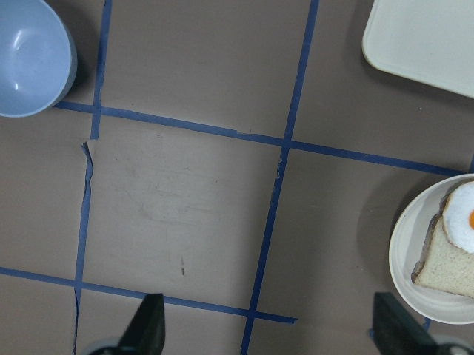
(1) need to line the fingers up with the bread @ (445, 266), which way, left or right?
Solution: Right.
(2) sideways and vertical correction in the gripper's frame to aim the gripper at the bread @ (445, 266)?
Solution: Right by 25.1 cm; down by 8.7 cm.
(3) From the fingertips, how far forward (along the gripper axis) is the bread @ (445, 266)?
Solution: 27.5 cm.
